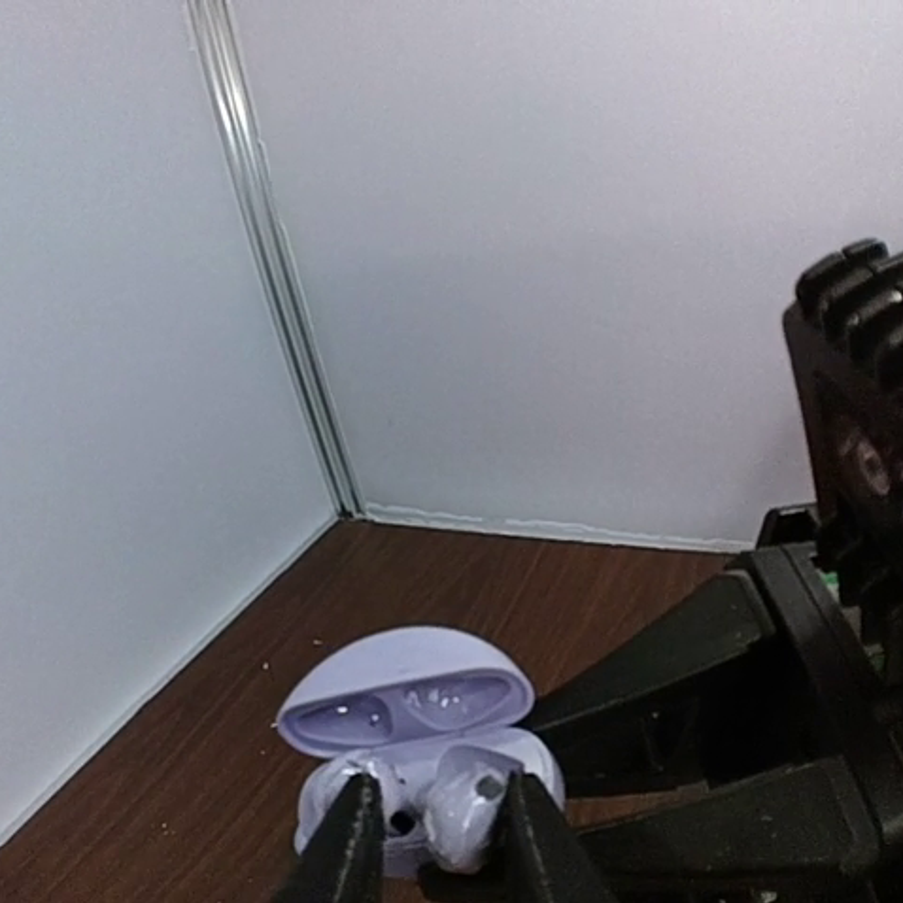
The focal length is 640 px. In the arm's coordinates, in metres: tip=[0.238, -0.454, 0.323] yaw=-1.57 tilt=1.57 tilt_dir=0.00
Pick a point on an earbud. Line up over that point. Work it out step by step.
Earbud: pixel (469, 809)
Going straight down, the gripper lands at: (450, 815)
Offset right in the picture ≈ 0.005 m
Offset up in the picture ≈ -0.005 m
Picture right, in the arm's axes = (cos(yaw), sin(yaw)) = (cos(-1.57), sin(-1.57)) = (0.001, -1.000)
Picture up, in the arm's axes = (-sin(yaw), cos(yaw)) = (1.000, 0.001)
Move = offset right × picture right + offset up × picture up = 0.005 × (0.001, -1.000) + (-0.005) × (1.000, 0.001) = (-0.005, -0.005) m
New position = tip + move = (0.238, -0.454) + (-0.005, -0.005) = (0.233, -0.459) m
Distance to move = √((-0.005)² + (-0.005)²) = 0.007 m
Lined up already (within 0.02 m)? 0.007 < 0.02, so yes
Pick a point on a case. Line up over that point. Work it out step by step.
Case: pixel (412, 703)
Going straight down, the gripper lands at: (450, 815)
Offset right in the picture ≈ -0.004 m
Offset up in the picture ≈ 0.016 m
Picture right, in the arm's axes = (cos(yaw), sin(yaw)) = (cos(-1.57), sin(-1.57)) = (0.001, -1.000)
Picture up, in the arm's axes = (-sin(yaw), cos(yaw)) = (1.000, 0.001)
Move = offset right × picture right + offset up × picture up = -0.004 × (0.001, -1.000) + 0.016 × (1.000, 0.001) = (0.016, 0.004) m
New position = tip + move = (0.238, -0.454) + (0.016, 0.004) = (0.254, -0.450) m
Distance to move = √(0.016² + 0.004²) = 0.016 m
Lined up already (within 0.02 m)? 0.016 < 0.02, so yes
